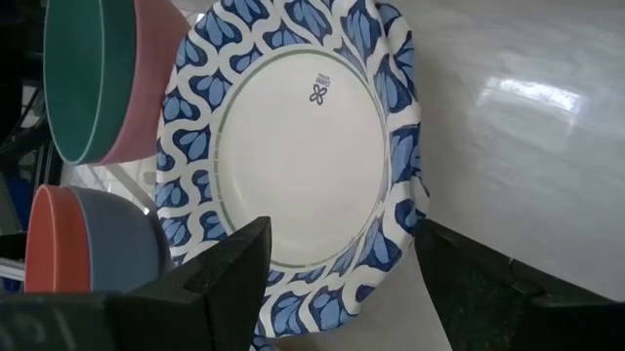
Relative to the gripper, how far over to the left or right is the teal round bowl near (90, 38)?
From here, 210mm left.
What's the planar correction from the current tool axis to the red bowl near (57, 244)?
Shift 196mm left and 69mm down.
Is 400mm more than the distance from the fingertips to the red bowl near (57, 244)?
yep
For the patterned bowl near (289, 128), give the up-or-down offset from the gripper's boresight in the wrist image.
18mm up in the wrist view.
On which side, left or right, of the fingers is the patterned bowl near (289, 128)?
Hmm, left.
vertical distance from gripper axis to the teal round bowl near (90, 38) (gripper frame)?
About 74mm up.
